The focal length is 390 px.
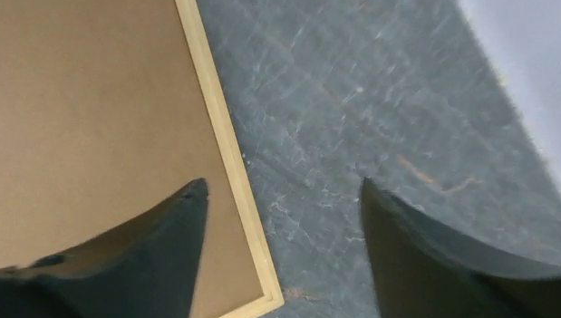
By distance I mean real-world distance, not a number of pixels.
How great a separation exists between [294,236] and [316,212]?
30 mm

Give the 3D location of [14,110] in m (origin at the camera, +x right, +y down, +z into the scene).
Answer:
(-0.187, -0.034, 0.274)

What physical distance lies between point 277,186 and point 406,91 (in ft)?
0.553

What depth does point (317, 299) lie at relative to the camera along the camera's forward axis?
0.372 m

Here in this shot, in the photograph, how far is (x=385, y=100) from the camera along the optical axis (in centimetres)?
39.0

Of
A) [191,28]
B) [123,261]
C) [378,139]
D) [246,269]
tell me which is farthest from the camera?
[378,139]

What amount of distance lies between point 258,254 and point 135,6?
226 millimetres

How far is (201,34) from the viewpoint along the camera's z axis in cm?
31.8

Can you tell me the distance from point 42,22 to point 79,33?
0.96 inches

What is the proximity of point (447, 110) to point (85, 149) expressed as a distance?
0.354 m

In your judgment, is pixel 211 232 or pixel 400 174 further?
pixel 400 174

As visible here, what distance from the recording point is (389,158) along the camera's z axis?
1.296 ft

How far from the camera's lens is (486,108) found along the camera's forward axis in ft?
1.448

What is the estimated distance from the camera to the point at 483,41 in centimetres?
43.4

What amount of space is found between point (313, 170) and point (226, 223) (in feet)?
0.303

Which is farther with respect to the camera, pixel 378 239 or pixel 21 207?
pixel 21 207

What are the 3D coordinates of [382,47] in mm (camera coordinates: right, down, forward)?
(103, -112, 385)

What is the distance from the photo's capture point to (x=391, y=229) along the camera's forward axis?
10.7 centimetres

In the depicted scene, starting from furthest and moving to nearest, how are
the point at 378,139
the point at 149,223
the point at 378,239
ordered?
the point at 378,139, the point at 378,239, the point at 149,223

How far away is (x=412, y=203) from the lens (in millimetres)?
409

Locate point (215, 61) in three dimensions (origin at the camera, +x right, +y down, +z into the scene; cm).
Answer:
(-5.4, -8.2, 32.4)

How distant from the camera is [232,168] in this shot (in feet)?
1.091

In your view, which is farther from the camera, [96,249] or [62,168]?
[62,168]
